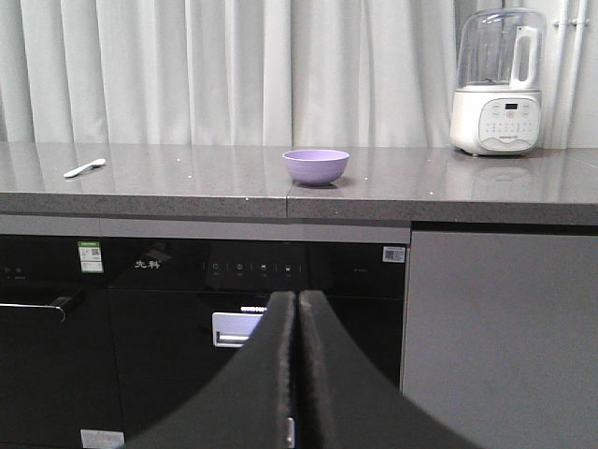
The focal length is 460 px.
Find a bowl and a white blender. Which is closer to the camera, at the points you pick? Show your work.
Bowl: pixel (314, 167), depth: about 87.3 cm
White blender: pixel (495, 121), depth: about 117.2 cm
Compare the depths: 87.3 < 117.2
Closer to the camera: bowl
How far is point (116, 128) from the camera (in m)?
1.50
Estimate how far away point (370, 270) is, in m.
0.88
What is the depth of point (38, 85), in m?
1.49
